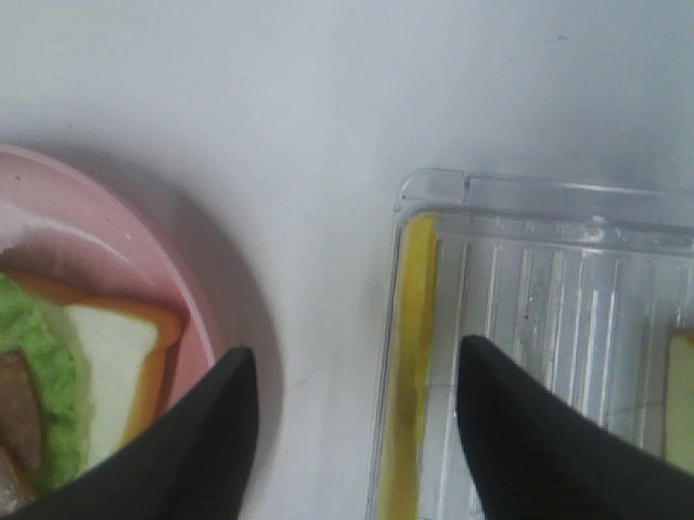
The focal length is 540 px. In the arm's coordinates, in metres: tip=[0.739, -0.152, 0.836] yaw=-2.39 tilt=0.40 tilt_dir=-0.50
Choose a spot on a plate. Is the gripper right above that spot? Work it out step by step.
Plate: at (68, 232)
Where the gripper would land: (372, 325)
Error right in the image ≈ -0.117 m
Error up in the image ≈ 0.036 m
Image right, in the arm's axes = (cos(yaw), sin(yaw)) = (cos(-2.39), sin(-2.39)) = (-0.731, -0.683)
Image up, in the arm's axes = (-sin(yaw), cos(yaw)) = (0.683, -0.731)
Move = error right · image right + error up · image up = -0.117 · (-0.731, -0.683) + 0.036 · (0.683, -0.731) = (0.110, 0.054) m
Target = tip + move = (0.739, -0.152) + (0.110, 0.054) = (0.849, -0.098) m
Length of the move = √(0.110² + 0.054²) = 0.123 m
Lined up (within 0.02 m)? 0.123 ≥ 0.02, so no
